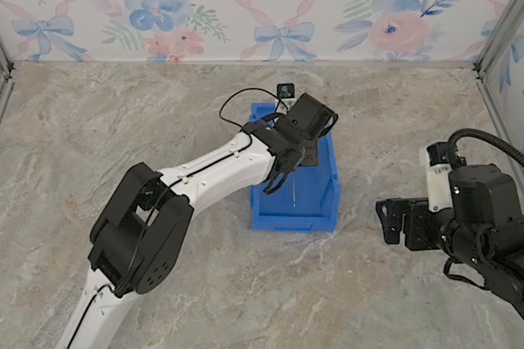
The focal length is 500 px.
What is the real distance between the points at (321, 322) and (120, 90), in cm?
66.3
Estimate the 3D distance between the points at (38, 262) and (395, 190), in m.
0.699
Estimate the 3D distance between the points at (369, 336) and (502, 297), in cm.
35.8
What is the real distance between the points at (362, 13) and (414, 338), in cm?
68.2
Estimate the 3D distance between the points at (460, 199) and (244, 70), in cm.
70.4
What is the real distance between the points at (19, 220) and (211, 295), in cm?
39.8
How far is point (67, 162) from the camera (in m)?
1.052
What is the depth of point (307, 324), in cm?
84.8
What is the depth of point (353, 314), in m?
0.858
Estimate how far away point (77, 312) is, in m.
0.617
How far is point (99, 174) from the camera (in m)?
1.032
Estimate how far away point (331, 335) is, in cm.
83.8
